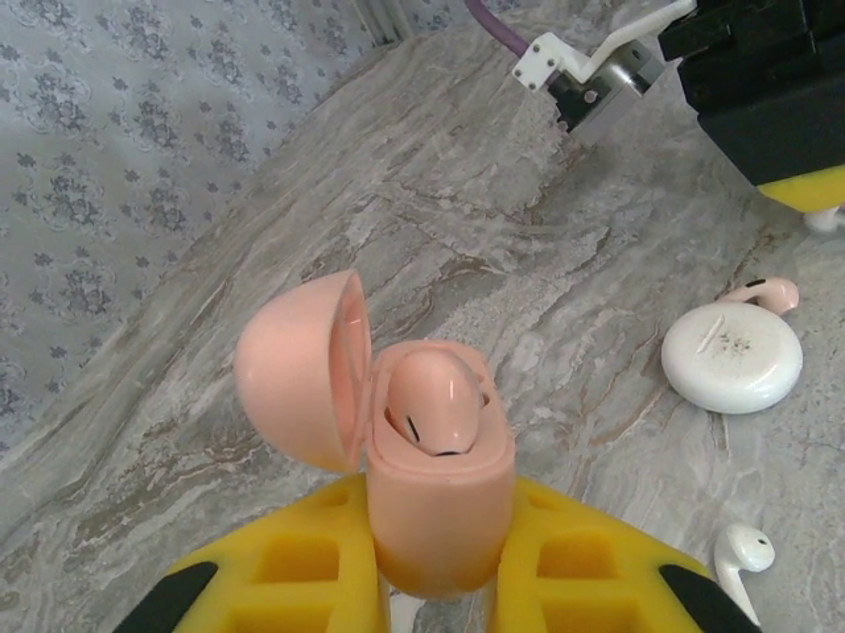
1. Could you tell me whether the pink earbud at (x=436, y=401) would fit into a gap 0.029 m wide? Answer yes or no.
yes
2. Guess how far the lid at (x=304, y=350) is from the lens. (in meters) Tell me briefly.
Maybe 0.07 m.
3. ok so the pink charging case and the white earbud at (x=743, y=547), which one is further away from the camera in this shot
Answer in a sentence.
It would be the white earbud.
